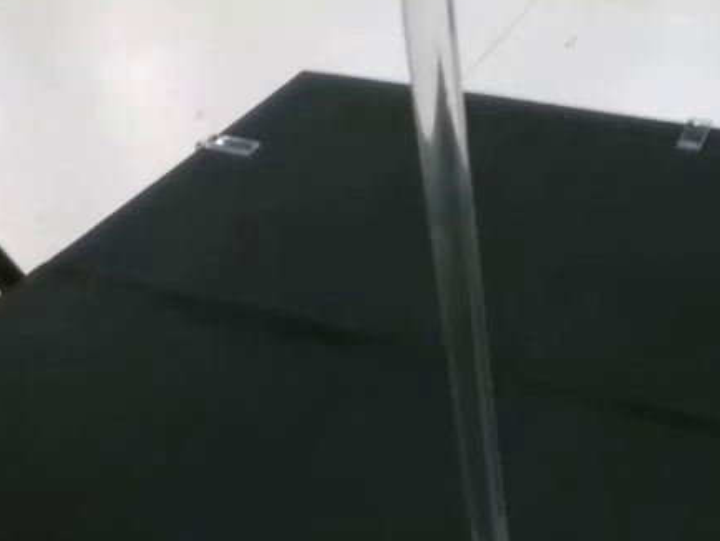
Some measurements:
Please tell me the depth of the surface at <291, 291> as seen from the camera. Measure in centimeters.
61.1 cm
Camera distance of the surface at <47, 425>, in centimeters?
52.5 cm
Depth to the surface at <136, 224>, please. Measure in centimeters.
69.0 cm
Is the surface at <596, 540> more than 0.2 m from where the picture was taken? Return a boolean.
True
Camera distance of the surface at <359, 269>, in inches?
24.6 in
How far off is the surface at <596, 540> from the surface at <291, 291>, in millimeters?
253 mm
